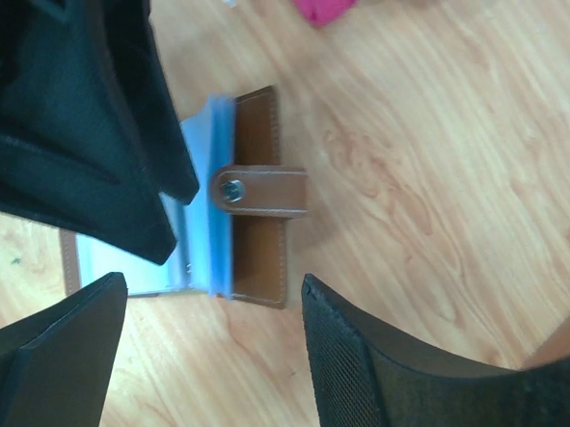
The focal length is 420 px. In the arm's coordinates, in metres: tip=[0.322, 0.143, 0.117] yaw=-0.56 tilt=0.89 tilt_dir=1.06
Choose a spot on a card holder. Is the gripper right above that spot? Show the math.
Card holder: at (254, 188)
Spot straight below the gripper: (218, 274)
Error right in the picture ≈ 0.016 m
Error up in the picture ≈ 0.037 m
Picture right, in the arm's axes = (cos(yaw), sin(yaw)) = (cos(-0.56), sin(-0.56)) = (0.847, -0.531)
Picture up, in the arm's axes = (-sin(yaw), cos(yaw)) = (0.531, 0.847)
Move = error right · picture right + error up · picture up = 0.016 · (0.847, -0.531) + 0.037 · (0.531, 0.847) = (0.033, 0.023) m
New position = tip + move = (0.322, 0.143) + (0.033, 0.023) = (0.355, 0.166) m
Length of the move = √(0.033² + 0.023²) = 0.040 m
Lined up (within 0.02 m)? 0.040 ≥ 0.02, so no
